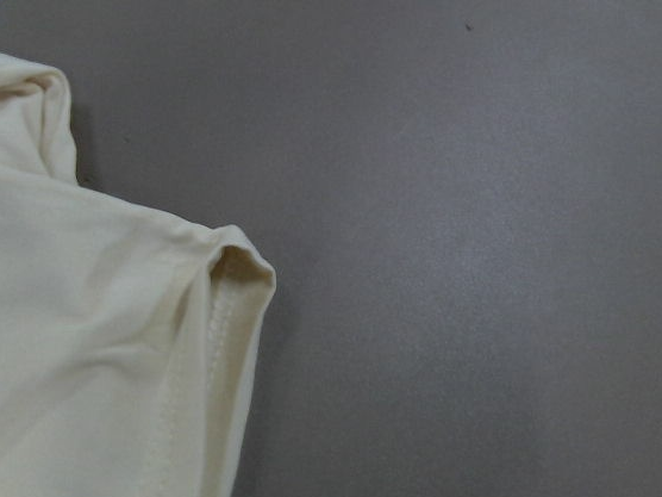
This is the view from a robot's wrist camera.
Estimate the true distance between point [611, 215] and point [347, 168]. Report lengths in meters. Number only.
0.113
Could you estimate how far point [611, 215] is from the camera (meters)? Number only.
0.229
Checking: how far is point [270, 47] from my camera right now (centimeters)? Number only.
23.5
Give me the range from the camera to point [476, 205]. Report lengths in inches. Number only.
8.8
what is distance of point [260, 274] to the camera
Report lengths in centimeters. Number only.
20.0
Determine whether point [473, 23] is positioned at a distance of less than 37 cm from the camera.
Yes
